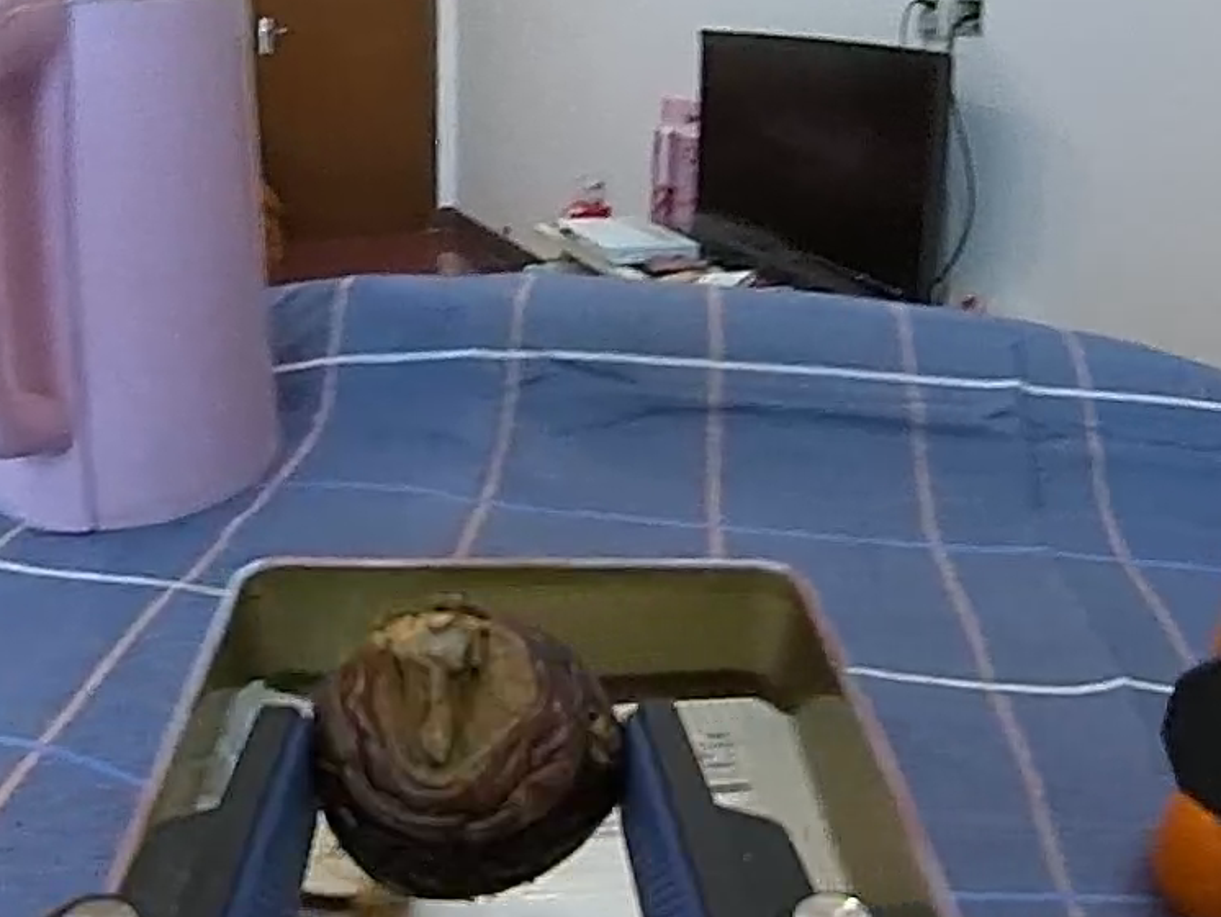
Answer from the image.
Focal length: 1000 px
Any idea which is longer in real life, the wrinkled brown fruit at column 472, row 745 or the pink kettle? Return JSON.
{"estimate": "pink kettle"}
Where the pink kettle is the reference, is the wrinkled brown fruit at column 472, row 745 right or left of it in the photo? Return JSON.
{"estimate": "right"}
Vertically in the image, from the wrinkled brown fruit at column 472, row 745 to the pink kettle: up or down? Return JSON.
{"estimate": "up"}
i need to know: does the wrinkled brown fruit at column 472, row 745 go farther from the camera or closer to the camera when it's moved to the pink kettle? Return JSON.
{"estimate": "farther"}
